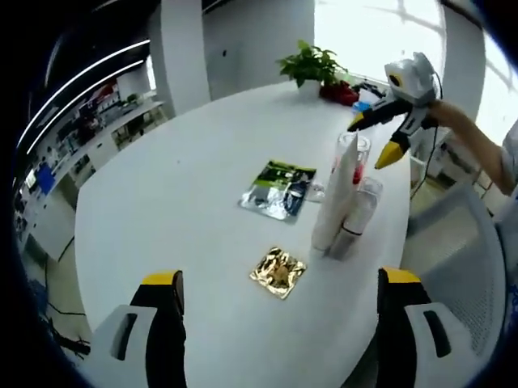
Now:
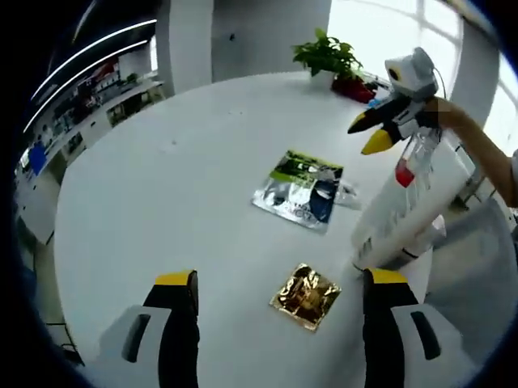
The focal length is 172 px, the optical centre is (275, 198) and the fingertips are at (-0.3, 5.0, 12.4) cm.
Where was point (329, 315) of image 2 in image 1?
[297, 286]
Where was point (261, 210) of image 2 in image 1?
[245, 210]
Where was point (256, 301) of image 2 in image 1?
[237, 275]
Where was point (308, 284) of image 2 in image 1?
[278, 262]
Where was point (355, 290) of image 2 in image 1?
[319, 267]
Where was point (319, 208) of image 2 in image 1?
[291, 205]
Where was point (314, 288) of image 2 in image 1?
[283, 265]
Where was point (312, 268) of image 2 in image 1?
[282, 250]
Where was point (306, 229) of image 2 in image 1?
[279, 221]
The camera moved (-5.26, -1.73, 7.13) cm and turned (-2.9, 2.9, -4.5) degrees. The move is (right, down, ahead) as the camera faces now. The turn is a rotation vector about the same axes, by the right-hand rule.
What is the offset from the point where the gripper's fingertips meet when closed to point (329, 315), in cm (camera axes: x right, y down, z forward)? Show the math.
In image 1: (297, 286)
Lens distortion: too large to triangulate
Depth by eye ≈ 15.5 cm
Right of the camera ≈ 6.2 cm
Down from the camera ≈ 13.3 cm
From the fingertips = (right, down, depth) − fingertips = (6.2, 13.3, 15.5) − (-0.3, 5.0, 12.4) = (6.5, 8.3, 3.1) cm
Between the fingers? no
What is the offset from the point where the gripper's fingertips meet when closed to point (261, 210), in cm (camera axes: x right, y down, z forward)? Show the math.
In image 1: (245, 210)
Lens distortion: small
Corrected for the turn = (245, 210) rotated by (2.9, -2.9, 4.5) degrees = (235, 199)
Disparity in x = 235 − 261 = -26 px
Pixels from centre = 235 − 275 = -40 px
Depth = (focal length × move right − pixels from centre × move ahead) ÷ disparity = (172 × (-5.26) − (-40) × 7.13) ÷ (-26) = (-904.72 − (-285.2)) ÷ (-26) = -619.52 ÷ (-26) = 23.8 cm
Right of the camera = (x − centre x) × depth ÷ focal length = (261 − 275) × 23.8 ÷ 172 = -1.9 cm
Down from the camera = (y − centre y) × depth ÷ focal length = (210 − 198) × 23.8 ÷ 172 = 1.7 cm
From the fingertips = (right, down, depth) − fingertips = (-1.9, 1.7, 23.8) − (-0.3, 5.0, 12.4) = (-1.6, -3.3, 11.4) cm
Between the fingers? no
